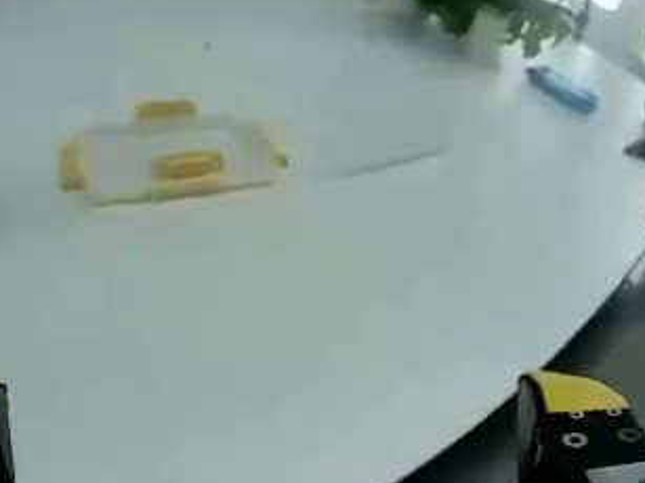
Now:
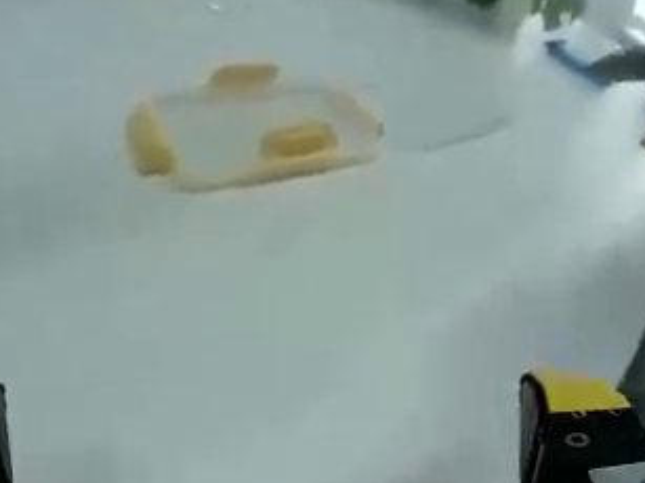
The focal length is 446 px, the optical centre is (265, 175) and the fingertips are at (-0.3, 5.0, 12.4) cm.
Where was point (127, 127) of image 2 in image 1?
[61, 150]
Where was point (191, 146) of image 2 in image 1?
[105, 168]
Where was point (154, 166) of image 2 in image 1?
[72, 183]
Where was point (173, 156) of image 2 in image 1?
[85, 176]
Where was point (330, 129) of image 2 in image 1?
[220, 157]
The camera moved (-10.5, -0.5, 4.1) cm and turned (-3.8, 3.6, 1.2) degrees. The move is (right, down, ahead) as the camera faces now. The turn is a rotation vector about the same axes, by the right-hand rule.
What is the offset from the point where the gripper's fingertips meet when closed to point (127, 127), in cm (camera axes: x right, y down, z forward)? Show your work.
Match in image 1: (61, 150)
Lens distortion: too large to triangulate
Depth ≈ 32.7 cm
Right of the camera ≈ -10.5 cm
Down from the camera ≈ -3.7 cm
From the fingertips = (right, down, depth) - fingertips = (-10.5, -3.7, 32.7) - (-0.3, 5.0, 12.4) = (-10.2, -8.7, 20.3) cm
Between the fingers? no
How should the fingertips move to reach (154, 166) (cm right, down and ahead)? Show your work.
Match in image 1: (72, 183)
Lens distortion: too large to triangulate
Depth ≈ 29.7 cm
Right of the camera = (x - centre x) · depth / focal length = (154 - 265) · 29.7 / 446 = -7.4 cm
Down from the camera = (y - centre y) · depth / focal length = (166 - 175) · 29.7 / 446 = -0.6 cm
From the fingertips = (right, down, depth) - fingertips = (-7.4, -0.6, 29.7) - (-0.3, 5.0, 12.4) = (-7.1, -5.6, 17.3) cm
Between the fingers? no
